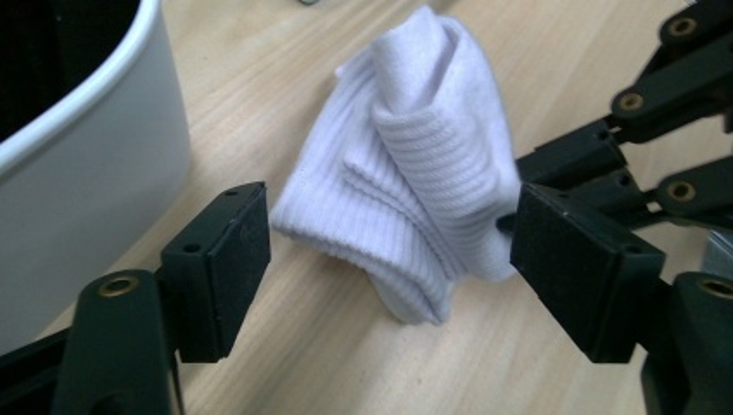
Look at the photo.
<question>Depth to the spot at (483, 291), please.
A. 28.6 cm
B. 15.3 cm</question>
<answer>B.</answer>
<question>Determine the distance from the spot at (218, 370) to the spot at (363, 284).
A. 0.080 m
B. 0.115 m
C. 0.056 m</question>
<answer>C.</answer>
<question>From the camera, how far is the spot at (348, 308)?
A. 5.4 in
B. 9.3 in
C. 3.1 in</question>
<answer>A.</answer>
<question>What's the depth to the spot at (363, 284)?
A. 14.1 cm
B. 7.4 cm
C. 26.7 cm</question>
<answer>A.</answer>
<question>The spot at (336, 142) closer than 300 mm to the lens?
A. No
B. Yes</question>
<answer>B.</answer>
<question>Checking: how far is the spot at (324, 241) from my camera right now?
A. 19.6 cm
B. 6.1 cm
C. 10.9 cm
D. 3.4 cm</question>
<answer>C.</answer>
